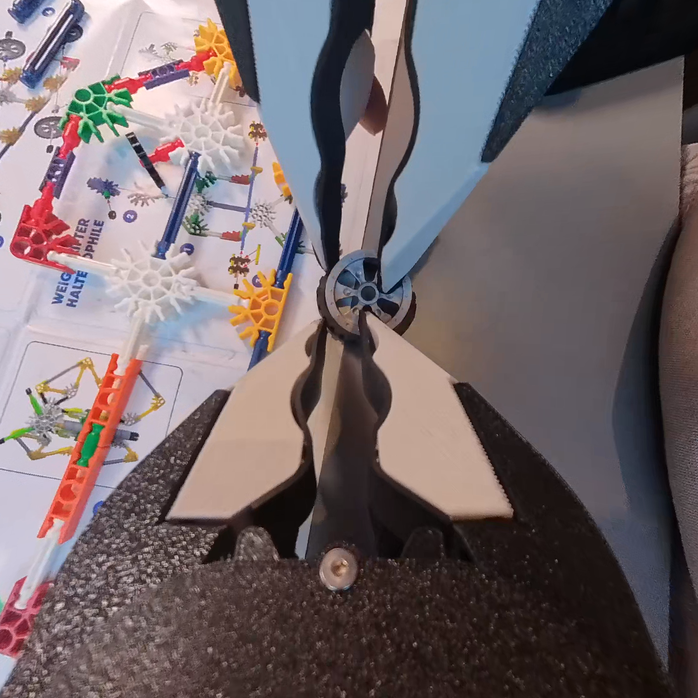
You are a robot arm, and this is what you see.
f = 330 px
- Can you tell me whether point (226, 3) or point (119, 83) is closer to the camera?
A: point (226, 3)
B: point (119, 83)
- A
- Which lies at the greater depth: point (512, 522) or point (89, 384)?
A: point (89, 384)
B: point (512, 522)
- A
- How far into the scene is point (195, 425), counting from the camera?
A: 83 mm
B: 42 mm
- A
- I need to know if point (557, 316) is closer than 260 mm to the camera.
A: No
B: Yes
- B
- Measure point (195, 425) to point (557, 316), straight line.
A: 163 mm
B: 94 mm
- A
